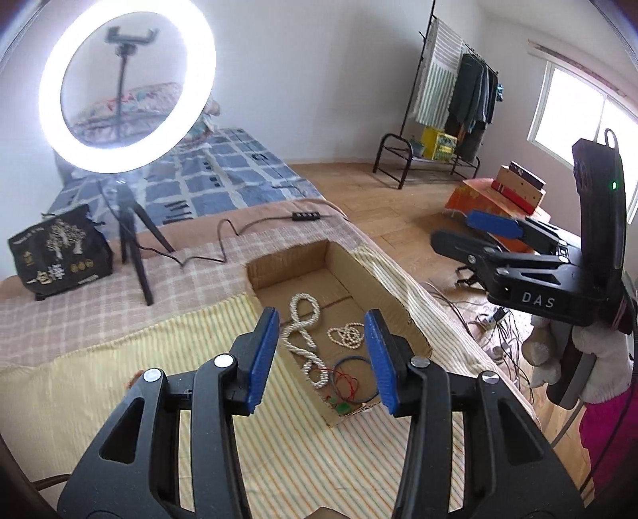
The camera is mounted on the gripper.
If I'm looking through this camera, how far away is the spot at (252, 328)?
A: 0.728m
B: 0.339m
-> B
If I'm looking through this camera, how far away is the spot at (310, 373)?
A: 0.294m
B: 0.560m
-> A
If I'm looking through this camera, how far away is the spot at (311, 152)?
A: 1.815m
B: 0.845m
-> A
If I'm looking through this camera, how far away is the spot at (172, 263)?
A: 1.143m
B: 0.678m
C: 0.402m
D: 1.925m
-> C
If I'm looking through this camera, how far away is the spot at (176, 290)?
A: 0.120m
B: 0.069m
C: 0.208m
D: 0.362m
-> D
